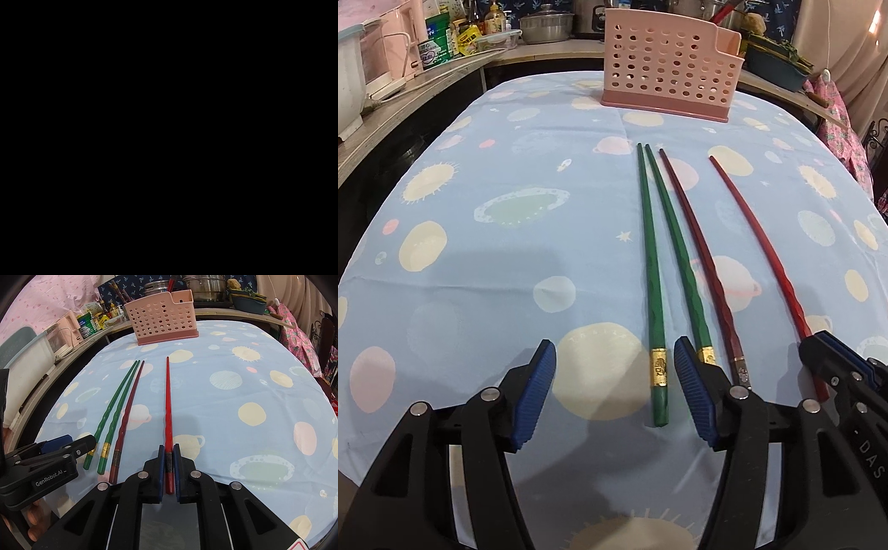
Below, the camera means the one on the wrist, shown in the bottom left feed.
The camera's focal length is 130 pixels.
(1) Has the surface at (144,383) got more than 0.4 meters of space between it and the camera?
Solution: No
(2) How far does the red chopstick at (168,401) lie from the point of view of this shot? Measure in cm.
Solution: 16.8 centimeters, roughly.
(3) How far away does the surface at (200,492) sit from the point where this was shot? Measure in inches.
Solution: Roughly 2.4 inches.
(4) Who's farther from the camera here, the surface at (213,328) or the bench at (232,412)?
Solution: The surface at (213,328).
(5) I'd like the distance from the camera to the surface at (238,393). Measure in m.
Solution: The depth is 0.153 meters.
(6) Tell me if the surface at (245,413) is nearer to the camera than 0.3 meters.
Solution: Yes
